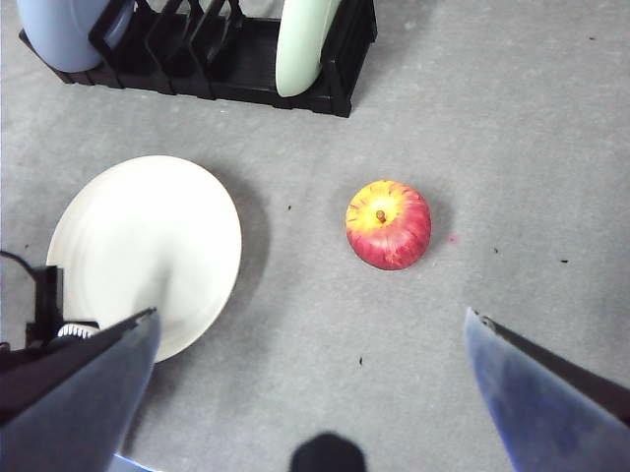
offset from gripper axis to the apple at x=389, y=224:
right: 2 inches; down: 2 inches
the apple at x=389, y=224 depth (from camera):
14 inches
